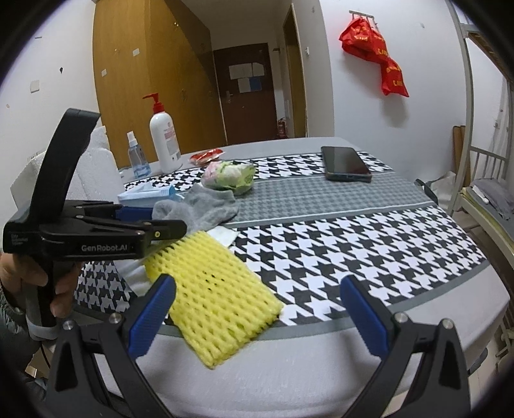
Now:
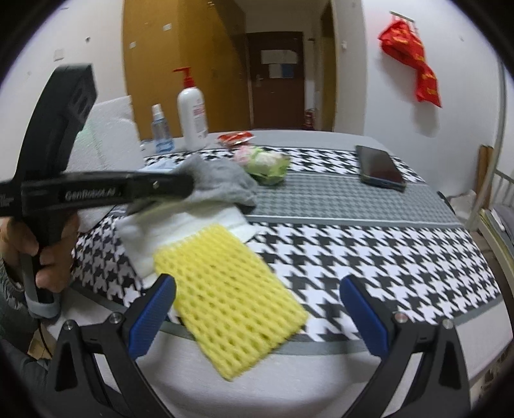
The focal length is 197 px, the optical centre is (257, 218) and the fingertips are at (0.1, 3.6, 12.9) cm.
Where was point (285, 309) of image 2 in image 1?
[259, 300]
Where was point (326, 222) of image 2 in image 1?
[292, 220]
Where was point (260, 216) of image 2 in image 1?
[231, 224]
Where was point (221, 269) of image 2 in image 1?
[203, 269]
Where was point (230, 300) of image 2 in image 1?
[211, 295]
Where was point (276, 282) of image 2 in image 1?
[252, 277]
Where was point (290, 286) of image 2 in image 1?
[261, 280]
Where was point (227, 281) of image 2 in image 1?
[208, 279]
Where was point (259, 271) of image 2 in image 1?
[236, 268]
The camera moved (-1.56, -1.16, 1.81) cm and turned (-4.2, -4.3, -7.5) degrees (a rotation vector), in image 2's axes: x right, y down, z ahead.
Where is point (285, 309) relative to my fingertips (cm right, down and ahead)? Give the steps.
Match in image 1: (259, 300)
Lens distortion: too large to triangulate
Estimated depth ≈ 11.0 cm
Right of the camera ≈ 1.7 cm
Down from the camera ≈ 5.5 cm
From the fingertips = (right, down, depth) − fingertips = (1.7, 5.5, 11.0) − (0.1, 3.6, 12.9) = (1.6, 1.9, -1.9) cm
Between the fingers? maybe
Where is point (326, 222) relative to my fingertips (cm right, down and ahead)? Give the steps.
Match in image 1: (292, 220)
Lens distortion: too large to triangulate
Estimated depth ≈ 19.4 cm
Right of the camera ≈ 7.1 cm
Down from the camera ≈ 0.3 cm
From the fingertips = (right, down, depth) − fingertips = (7.1, 0.3, 19.4) − (0.1, 3.6, 12.9) = (7.0, -3.3, 6.5) cm
Between the fingers? no
